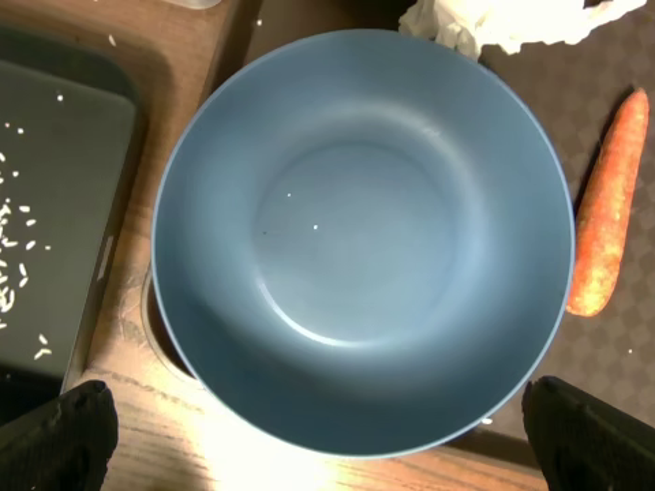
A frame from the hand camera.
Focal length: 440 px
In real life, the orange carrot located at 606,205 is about 128 mm long.
